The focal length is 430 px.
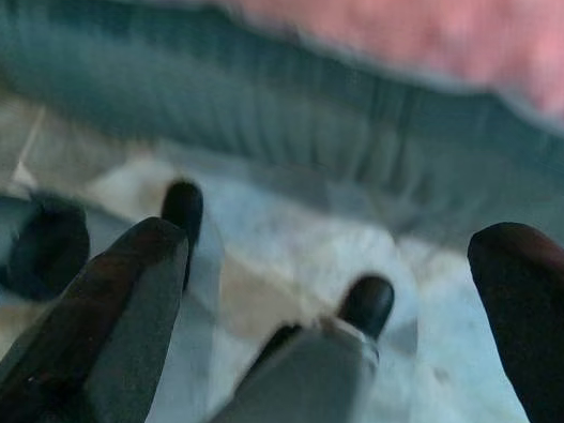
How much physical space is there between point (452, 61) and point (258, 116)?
0.439 feet

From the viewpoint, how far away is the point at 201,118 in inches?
10.83

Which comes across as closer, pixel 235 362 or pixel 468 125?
pixel 468 125

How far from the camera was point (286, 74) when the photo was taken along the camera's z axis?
0.23 metres

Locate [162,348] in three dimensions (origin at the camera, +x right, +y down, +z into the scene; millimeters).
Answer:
(-24, 28, 88)

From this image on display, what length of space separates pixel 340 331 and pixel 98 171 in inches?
23.21

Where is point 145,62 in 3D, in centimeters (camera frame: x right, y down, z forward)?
(-8.3, -9.1, 26.2)

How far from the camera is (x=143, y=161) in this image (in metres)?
0.74

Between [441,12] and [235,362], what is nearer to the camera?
[441,12]

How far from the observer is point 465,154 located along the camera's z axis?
21.9 cm

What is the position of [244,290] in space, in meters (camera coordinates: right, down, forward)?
(-0.059, 0.126, 0.690)

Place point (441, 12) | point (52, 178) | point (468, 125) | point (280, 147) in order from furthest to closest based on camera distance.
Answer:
point (52, 178) > point (280, 147) > point (468, 125) > point (441, 12)

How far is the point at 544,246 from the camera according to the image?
0.08m

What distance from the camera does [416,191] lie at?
25.1 centimetres

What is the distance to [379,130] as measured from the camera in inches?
9.10

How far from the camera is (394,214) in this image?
649mm

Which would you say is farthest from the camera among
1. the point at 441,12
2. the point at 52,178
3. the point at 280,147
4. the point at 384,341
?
the point at 52,178

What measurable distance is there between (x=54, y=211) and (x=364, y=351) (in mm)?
281

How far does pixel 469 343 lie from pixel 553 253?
0.61m

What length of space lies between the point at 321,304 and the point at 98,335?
623 millimetres

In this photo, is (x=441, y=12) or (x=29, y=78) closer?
(x=441, y=12)

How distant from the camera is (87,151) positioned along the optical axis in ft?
2.52

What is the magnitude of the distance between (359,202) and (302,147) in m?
0.41
